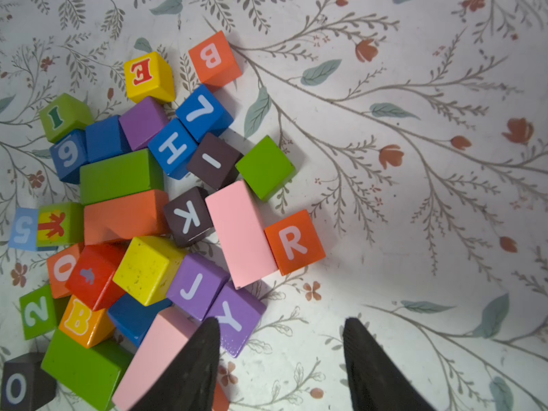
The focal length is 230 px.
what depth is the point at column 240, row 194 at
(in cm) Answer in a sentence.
The z-distance from the camera to the point at column 240, row 194 is 15.2 cm.
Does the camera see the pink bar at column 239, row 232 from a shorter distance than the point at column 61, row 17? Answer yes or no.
Yes.
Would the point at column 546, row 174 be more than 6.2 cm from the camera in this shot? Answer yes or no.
Yes.
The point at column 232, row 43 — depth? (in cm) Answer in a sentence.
The distance between the lens and the point at column 232, row 43 is 18.7 cm.
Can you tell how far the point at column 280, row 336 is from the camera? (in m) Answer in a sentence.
In this image, the depth of the point at column 280, row 336 is roughly 0.152 m.
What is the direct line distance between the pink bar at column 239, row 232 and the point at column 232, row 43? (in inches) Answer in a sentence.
The Euclidean distance from the pink bar at column 239, row 232 to the point at column 232, row 43 measures 5.7 in.
